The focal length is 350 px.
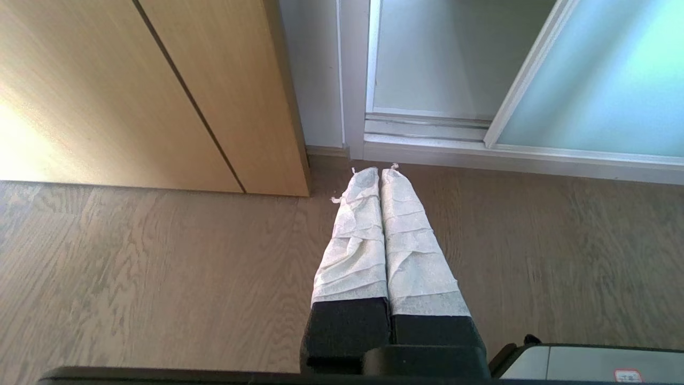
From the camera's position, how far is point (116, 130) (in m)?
0.643

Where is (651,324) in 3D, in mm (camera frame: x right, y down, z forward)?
(633, 260, 710)

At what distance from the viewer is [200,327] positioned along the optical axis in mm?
719

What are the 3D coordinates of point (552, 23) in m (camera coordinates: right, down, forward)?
(0.335, -0.280, 0.553)

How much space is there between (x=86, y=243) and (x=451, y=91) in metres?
0.977

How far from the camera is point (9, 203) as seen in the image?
2.856 ft

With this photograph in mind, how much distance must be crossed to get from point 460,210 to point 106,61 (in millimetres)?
747

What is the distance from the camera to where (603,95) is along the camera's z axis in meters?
0.664

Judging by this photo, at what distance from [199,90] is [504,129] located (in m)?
0.635

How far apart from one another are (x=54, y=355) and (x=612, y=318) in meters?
1.146

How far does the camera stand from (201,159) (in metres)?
0.716

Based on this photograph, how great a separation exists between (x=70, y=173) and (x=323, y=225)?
61.7 cm

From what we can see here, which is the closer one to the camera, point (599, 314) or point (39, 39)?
point (39, 39)

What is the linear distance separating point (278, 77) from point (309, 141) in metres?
0.336

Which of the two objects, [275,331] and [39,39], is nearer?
[39,39]

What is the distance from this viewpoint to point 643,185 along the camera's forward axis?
0.863 metres

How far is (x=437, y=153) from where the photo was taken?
0.863 meters

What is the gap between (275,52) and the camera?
460 millimetres

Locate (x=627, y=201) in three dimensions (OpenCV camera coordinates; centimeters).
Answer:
(69.6, 0.8, 84.5)

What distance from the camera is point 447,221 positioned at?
2.713 feet
